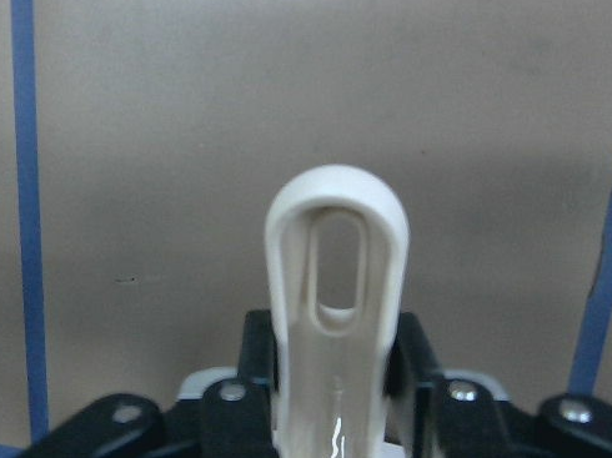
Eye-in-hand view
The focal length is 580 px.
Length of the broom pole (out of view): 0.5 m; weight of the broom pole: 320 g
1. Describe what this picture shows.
A white, slotted handle-like object stands out between the dark fingers of a gripper, above a plain grey surface with blue lines at the sides.
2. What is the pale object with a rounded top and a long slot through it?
It looks like a plastic handle with a hanging hole.
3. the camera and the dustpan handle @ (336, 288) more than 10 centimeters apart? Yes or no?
yes
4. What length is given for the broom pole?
0.5 m
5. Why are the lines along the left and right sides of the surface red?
They're blue, not red.
